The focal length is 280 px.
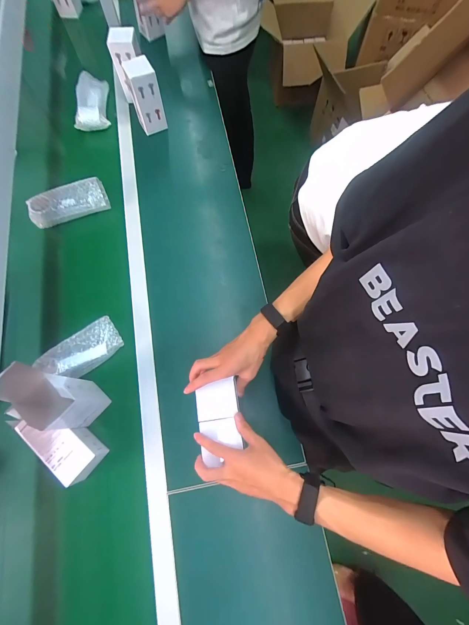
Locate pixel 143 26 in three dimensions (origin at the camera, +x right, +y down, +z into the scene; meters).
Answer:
(-0.317, -0.993, 0.989)

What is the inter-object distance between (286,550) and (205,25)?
1.47m

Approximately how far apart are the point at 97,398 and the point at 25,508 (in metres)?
0.30

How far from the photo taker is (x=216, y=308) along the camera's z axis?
754mm

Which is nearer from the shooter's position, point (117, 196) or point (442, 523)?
point (442, 523)

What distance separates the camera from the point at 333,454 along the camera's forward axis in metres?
0.50

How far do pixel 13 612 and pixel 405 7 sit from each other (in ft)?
9.41

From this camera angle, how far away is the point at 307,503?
1.228ft

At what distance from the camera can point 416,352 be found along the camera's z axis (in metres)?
0.26

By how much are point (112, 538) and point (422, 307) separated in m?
0.91

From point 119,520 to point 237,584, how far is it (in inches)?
13.54

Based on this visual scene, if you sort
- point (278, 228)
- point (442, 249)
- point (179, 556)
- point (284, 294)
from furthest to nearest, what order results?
point (278, 228) → point (179, 556) → point (284, 294) → point (442, 249)

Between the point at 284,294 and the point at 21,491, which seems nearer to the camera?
the point at 284,294

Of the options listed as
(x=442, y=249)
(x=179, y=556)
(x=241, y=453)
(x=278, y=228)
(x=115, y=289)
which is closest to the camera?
(x=442, y=249)

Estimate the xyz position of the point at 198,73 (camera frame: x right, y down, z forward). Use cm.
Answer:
(-12.3, -82.2, 97.8)

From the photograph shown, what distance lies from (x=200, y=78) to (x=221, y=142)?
1.078 ft

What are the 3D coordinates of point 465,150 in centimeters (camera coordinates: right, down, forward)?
(17.4, -12.2, 21.4)

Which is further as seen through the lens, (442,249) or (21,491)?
(21,491)

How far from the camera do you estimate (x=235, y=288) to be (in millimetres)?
741

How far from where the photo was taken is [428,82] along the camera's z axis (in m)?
1.37

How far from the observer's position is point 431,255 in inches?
8.97

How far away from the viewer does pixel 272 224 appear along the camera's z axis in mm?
1957

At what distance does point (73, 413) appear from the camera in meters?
0.59
